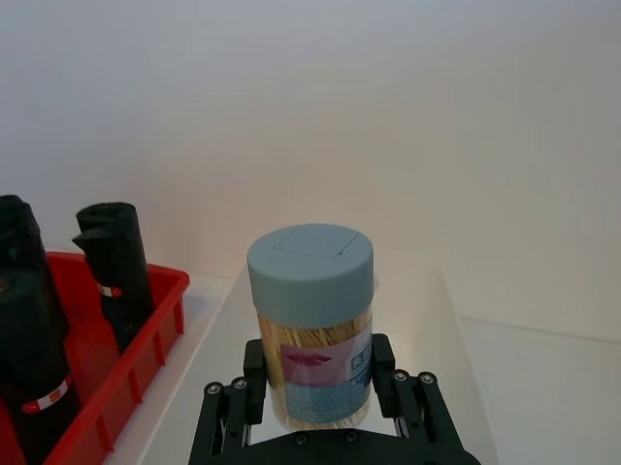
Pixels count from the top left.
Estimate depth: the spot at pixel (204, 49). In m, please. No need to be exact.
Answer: approximately 0.39m
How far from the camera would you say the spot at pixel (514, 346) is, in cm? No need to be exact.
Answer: approximately 45cm
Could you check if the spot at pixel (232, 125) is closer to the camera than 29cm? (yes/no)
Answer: no
